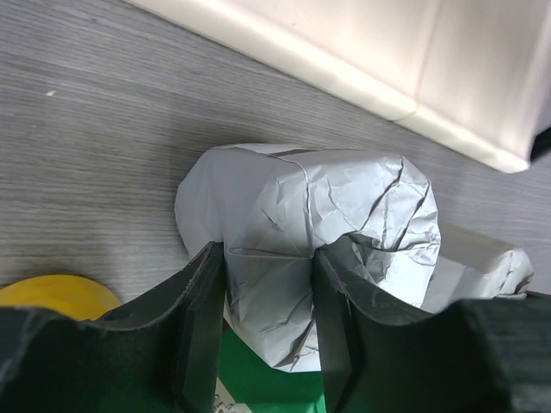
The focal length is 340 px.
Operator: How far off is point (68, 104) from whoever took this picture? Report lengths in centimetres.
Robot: ~17.3 cm
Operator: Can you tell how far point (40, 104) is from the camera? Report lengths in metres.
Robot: ~0.167 m
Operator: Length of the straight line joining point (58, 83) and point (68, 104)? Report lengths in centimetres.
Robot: ~1.1 cm
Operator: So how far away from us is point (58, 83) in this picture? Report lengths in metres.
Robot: ~0.169 m
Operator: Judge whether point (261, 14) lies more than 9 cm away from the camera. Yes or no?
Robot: yes
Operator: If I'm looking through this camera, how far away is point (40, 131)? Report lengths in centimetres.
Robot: ~16.9 cm
